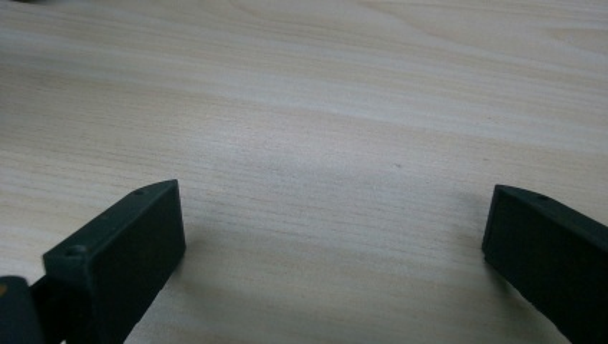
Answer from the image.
the spot at (562, 26) camera depth (cm):
20.3
Euclidean the spot at (171, 49)–the spot at (179, 52) (cm):
0.6
the spot at (134, 264)-to-spot at (420, 16) depth gap (cm):
13.5
the spot at (171, 49) camera distance (cm):
18.6
depth reading for the spot at (32, 177) (cm):
14.5
distance from camera to the spot at (352, 79) (cm):
17.8
